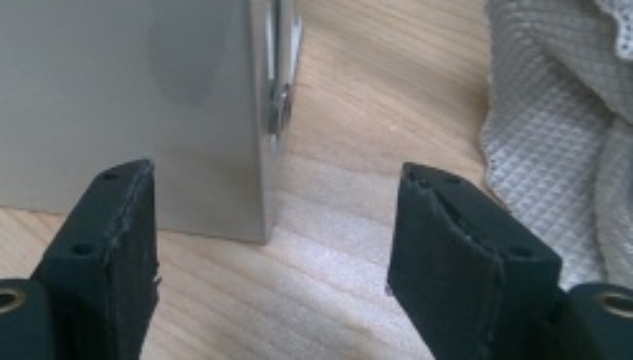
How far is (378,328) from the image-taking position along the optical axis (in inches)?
5.12

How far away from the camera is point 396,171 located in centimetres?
15.4

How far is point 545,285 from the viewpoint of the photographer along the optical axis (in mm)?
77

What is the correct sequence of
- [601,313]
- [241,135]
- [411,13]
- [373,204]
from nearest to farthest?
[601,313] → [241,135] → [373,204] → [411,13]

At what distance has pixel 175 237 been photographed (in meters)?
0.14

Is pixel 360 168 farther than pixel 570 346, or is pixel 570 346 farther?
pixel 360 168

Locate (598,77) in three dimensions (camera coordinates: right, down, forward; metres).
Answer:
(0.069, -0.025, 0.148)

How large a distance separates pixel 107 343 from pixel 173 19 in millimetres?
47

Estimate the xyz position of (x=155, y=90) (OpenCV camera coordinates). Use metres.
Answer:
(-0.027, -0.015, 0.089)

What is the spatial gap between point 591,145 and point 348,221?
6.8cm

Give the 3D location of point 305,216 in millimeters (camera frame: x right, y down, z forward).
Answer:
(-3, 10, 145)

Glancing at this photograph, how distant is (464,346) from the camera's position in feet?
0.27

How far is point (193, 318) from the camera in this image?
0.13 m

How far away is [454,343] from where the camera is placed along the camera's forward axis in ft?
0.28

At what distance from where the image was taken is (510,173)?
0.501 feet

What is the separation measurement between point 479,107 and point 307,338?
85 mm

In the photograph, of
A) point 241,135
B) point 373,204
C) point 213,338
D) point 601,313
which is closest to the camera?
point 601,313

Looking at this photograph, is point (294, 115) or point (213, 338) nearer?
point (213, 338)

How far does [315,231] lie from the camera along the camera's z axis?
0.14m

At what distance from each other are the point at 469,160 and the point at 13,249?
0.12m

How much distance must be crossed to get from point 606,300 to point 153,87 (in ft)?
0.23

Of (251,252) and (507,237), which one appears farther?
(251,252)
